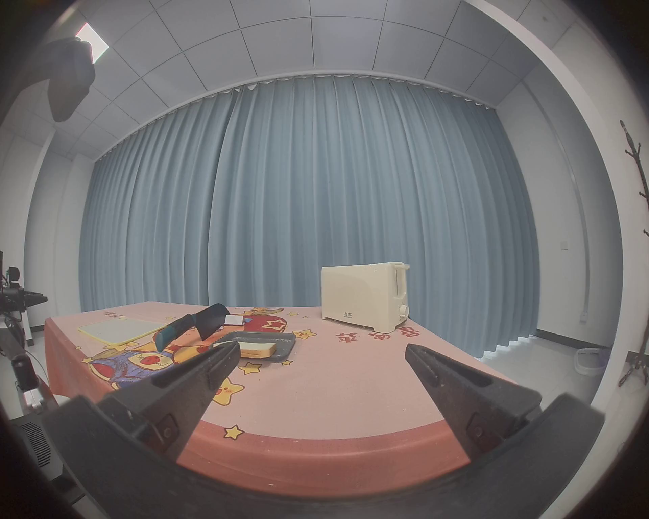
Say which is nearer to the lens: the knife located at [190, 322] or point [310, 118].
(A) the knife located at [190, 322]
(B) point [310, 118]
A

Please estimate how far the knife located at [190, 322] lies from point [312, 216].
(A) 476 mm
(B) 998 mm
B

What distance is point [276, 103] from the camera at?
(A) 1244 mm
(B) 675 mm
A

From the camera, how far is point [169, 219]?
(A) 2454 mm
(B) 10383 mm
(C) 5048 mm
(D) 1193 mm
D

Which one is closer to the lens, point [482, 196] or point [415, 402], in this image?
(A) point [482, 196]
(B) point [415, 402]
B

What's the distance to point [312, 216] from the camera position?
(A) 1173 mm
(B) 4725 mm
(C) 584 mm
(D) 2354 mm
A

